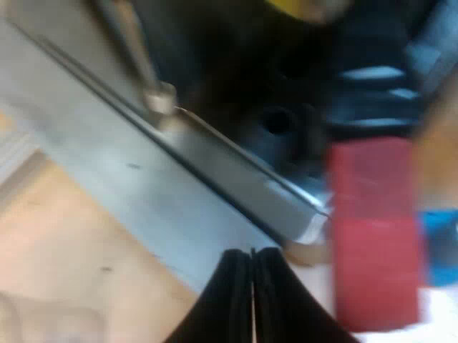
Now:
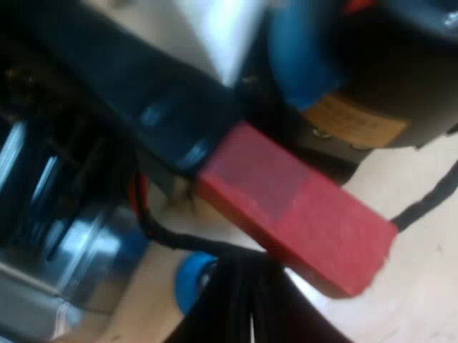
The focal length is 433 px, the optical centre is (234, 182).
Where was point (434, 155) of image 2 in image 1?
out of view
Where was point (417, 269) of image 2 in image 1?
out of view
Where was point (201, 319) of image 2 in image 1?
on the gripper
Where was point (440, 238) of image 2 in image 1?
out of view
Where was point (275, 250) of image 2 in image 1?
on the gripper
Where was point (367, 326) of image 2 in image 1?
out of view
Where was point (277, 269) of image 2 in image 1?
on the gripper
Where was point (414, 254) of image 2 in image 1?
out of view
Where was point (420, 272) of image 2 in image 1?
out of view
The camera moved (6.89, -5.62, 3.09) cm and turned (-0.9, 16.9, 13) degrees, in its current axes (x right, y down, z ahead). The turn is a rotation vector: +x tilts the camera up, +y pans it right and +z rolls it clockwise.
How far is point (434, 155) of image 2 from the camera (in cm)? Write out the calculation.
Match in image 1: out of view, so can't triangulate
Depth ≈ 33.0 cm
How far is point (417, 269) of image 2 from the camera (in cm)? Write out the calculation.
Match in image 1: out of view, so can't triangulate
Depth ≈ 30.8 cm
